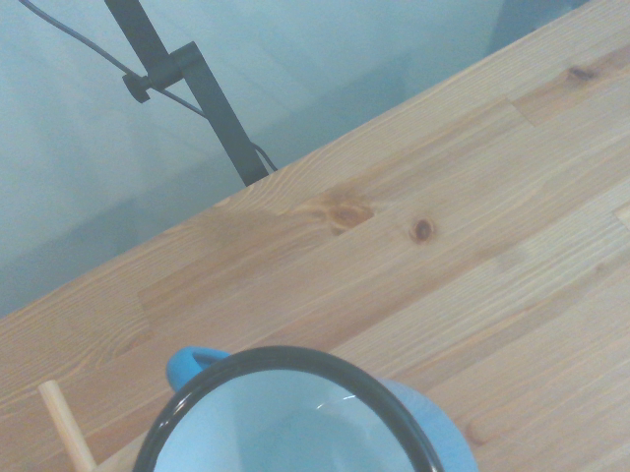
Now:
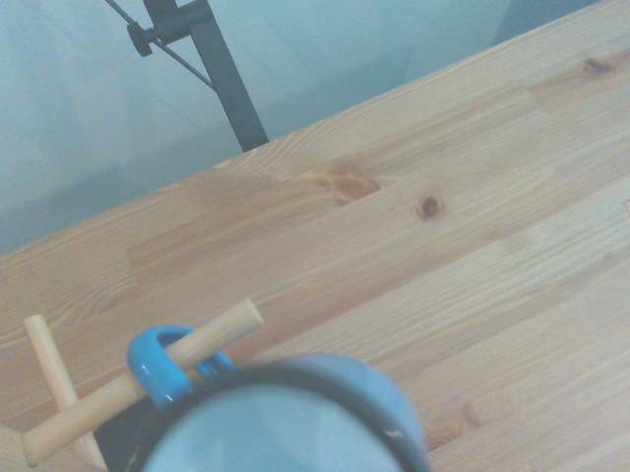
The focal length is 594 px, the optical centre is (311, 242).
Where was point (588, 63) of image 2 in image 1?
[571, 71]
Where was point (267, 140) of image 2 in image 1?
[265, 172]
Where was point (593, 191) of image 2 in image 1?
[581, 202]
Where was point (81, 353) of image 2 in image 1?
[102, 397]
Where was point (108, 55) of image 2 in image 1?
[112, 96]
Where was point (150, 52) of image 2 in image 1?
[147, 98]
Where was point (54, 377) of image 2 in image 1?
[69, 439]
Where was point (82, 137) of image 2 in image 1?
[94, 174]
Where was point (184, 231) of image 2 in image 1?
[190, 271]
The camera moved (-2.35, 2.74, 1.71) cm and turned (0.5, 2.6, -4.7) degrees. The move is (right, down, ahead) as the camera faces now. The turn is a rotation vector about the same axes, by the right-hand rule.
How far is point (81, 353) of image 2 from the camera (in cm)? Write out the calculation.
Same point in image 1: (102, 397)
Lens distortion: small
With the camera's turn undone = (102, 397) rotated by (-0.5, -2.6, 4.7) degrees = (58, 386)
Disparity in y = 386 - 353 = 33 px
Pixels from centre = 386 - 242 = 144 px
Depth = (focal length × move down - pixels from centre × move ahead) / disparity = (594 × 2.74 - 144 × 1.71) / 33 = (1627.56 - 246.24) / 33 = 1381.32 / 33 = 41.9 cm
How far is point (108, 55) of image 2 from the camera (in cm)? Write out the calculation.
Same point in image 1: (112, 96)
Lens distortion: small
With the camera's turn undone = (112, 96) rotated by (-0.5, -2.6, 4.7) degrees = (95, 82)
Disparity in y = 82 - 55 = 27 px
Pixels from centre = 82 - 242 = -160 px
Depth = (focal length × move down - pixels from centre × move ahead) / disparity = (594 × 2.74 - (-160) × 1.71) / 27 = (1627.56 - (-273.6)) / 27 = 1901.16 / 27 = 70.4 cm
